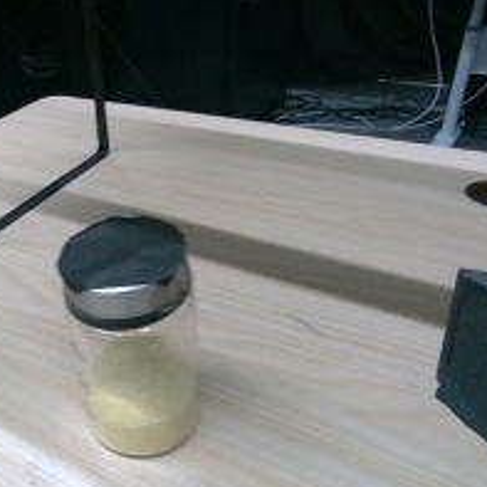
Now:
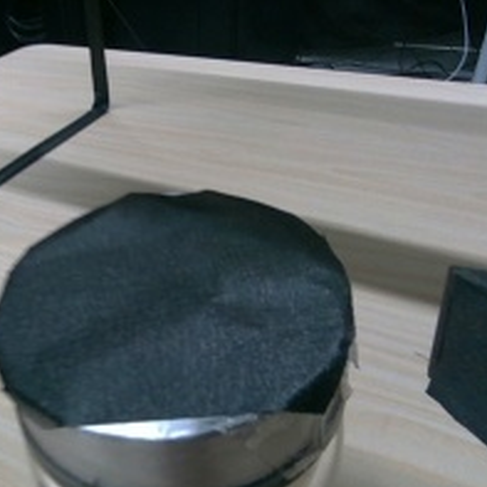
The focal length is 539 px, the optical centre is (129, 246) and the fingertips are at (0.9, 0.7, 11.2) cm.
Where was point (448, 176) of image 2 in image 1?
[337, 206]
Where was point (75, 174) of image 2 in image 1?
[84, 202]
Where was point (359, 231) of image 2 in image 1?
[268, 242]
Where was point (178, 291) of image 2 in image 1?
[126, 251]
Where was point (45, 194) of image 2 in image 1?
[63, 215]
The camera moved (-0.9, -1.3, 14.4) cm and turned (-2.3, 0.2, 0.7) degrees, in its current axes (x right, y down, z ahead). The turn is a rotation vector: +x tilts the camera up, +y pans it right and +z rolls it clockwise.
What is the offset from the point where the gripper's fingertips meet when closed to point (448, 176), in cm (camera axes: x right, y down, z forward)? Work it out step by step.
Match in image 1: (337, 206)
Lens distortion: small
Corrected for the turn = (337, 206) rotated by (2.3, -0.2, -0.7) degrees = (335, 182)
Shift in x = 335 - 448 = -113 px
Pixels from centre = 335 - 129 = 206 px
Depth = (focal length · move right - pixels from centre · move ahead) / shift = (539 · (-0.9) - 206 · 14.4) / (-113) = (-485.1 - 2966.4) / (-113) = -3451.5 / (-113) = 30.5 cm
Right of the camera ≈ 18.2 cm
Down from the camera ≈ -4.0 cm
Offset = (right, down, depth) - fingertips = (18.2, -4.0, 30.5) - (0.9, 0.7, 11.2) = (17.3, -4.7, 19.3) cm
Between the fingers? no
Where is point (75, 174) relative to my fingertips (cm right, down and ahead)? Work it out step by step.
Match in image 1: (84, 202)
Lens distortion: small
Corrected for the turn = (84, 202) rotated by (2.3, -0.2, -0.7) degrees = (81, 181)
Shift in y = 181 - 174 = 7 px, too small to triangulate
Depth by eye ≈ 34.2 cm
Right of the camera = (x - centre x) · depth / focal length = (75 - 129) · 34.2 / 539 = -3.4 cm
Down from the camera = (y - centre y) · depth / focal length = (174 - 246) · 34.2 / 539 = -4.6 cm
Offset = (right, down, depth) - fingertips = (-3.4, -4.6, 34.2) - (0.9, 0.7, 11.2) = (-4.3, -5.3, 23.0) cm
Between the fingers? no
